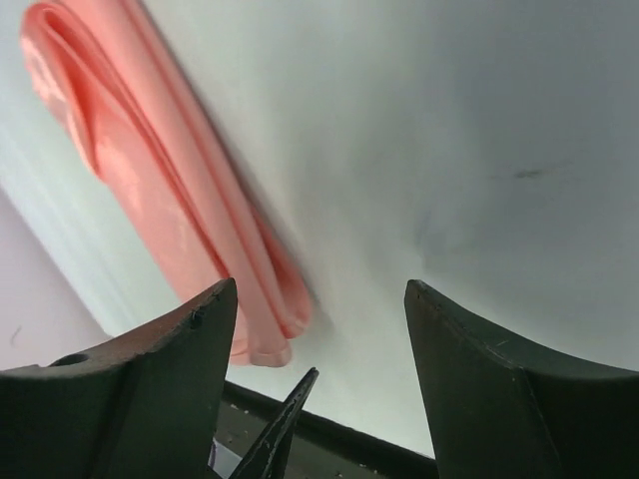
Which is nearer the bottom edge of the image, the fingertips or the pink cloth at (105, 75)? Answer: The fingertips
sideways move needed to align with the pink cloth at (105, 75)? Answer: Left 0.120 meters
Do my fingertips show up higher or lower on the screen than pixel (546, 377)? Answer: Higher
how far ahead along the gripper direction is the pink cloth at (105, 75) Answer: Approx. 0.126 meters
